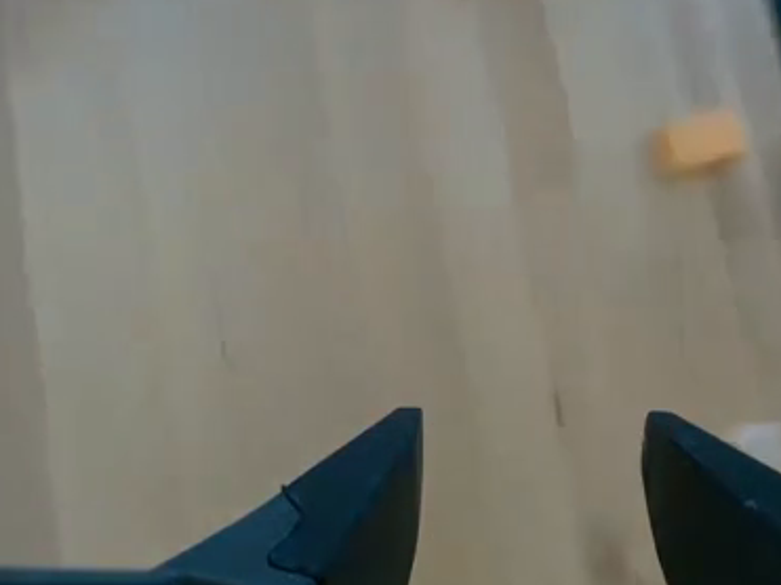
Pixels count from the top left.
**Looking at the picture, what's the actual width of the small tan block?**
3.4 cm

